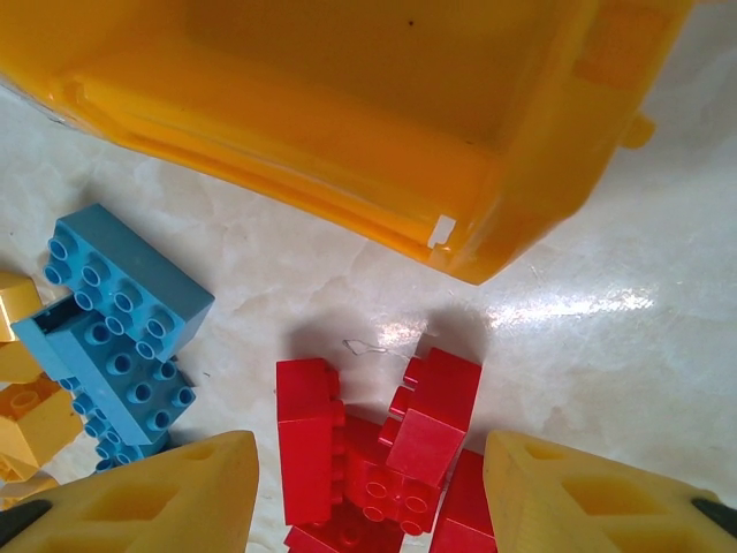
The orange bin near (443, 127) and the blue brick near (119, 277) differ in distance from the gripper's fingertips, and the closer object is the orange bin.
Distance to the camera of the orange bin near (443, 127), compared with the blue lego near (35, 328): closer.
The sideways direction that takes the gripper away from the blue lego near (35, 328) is right.
